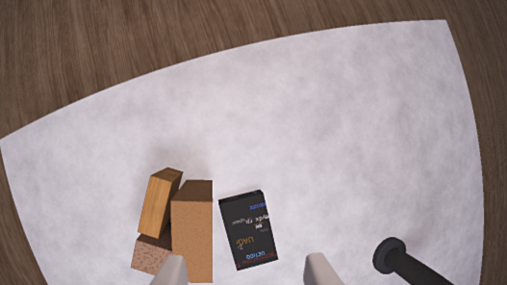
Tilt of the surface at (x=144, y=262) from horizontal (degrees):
0
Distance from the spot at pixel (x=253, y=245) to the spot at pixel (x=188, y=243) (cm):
19.0
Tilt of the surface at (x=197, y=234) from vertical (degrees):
90
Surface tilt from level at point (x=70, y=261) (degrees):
0
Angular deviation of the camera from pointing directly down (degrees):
9
